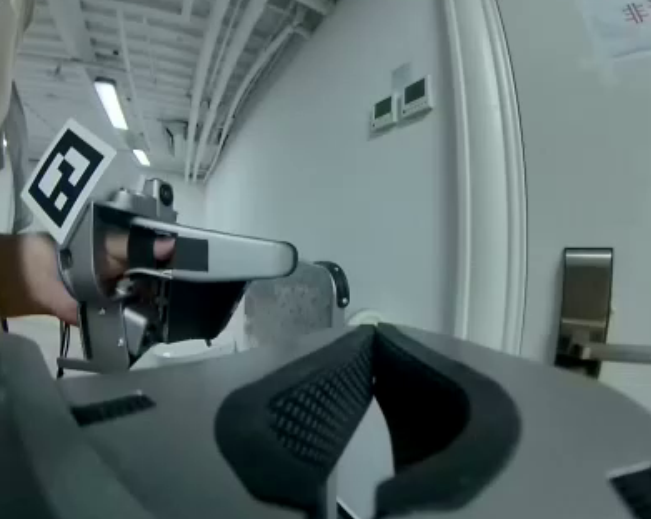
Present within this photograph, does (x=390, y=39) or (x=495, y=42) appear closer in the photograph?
(x=495, y=42)

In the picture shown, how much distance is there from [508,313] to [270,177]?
1440mm

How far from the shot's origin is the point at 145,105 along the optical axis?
2.608 metres

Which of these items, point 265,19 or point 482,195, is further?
point 265,19

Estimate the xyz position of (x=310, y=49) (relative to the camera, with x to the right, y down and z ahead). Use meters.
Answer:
(-0.128, -1.124, 1.074)

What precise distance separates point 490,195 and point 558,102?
0.200 meters

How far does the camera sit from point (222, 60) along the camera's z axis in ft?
5.013

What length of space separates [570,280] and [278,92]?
6.088ft

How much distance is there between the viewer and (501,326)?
0.372 metres

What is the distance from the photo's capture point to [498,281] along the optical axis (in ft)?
1.215

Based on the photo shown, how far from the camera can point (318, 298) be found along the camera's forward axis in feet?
1.738

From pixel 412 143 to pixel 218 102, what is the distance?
242.1 centimetres

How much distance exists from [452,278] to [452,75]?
43.7 cm

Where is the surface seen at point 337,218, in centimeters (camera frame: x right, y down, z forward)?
(3.7, -13.3, 82.6)

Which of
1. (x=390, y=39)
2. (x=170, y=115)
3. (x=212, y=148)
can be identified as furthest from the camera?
(x=212, y=148)

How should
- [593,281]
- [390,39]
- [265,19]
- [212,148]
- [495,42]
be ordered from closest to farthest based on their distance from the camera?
[593,281], [495,42], [390,39], [265,19], [212,148]

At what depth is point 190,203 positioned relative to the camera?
4.548 meters

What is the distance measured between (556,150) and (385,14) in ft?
2.412

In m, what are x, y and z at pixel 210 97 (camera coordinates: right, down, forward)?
(-1.268, -1.599, 2.206)

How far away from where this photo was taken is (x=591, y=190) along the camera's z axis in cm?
22.9

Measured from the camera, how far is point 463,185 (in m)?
0.391

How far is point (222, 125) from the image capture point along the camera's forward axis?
293.0cm
